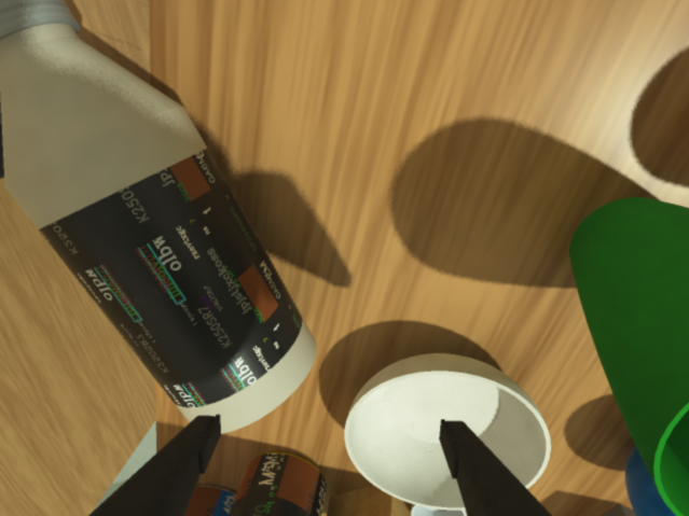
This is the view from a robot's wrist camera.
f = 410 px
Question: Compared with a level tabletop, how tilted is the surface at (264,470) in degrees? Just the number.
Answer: 90

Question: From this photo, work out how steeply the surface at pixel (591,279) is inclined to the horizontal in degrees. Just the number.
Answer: 81

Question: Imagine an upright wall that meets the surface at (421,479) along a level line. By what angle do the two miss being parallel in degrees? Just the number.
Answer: 23

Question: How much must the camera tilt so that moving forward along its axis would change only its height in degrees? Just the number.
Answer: 29

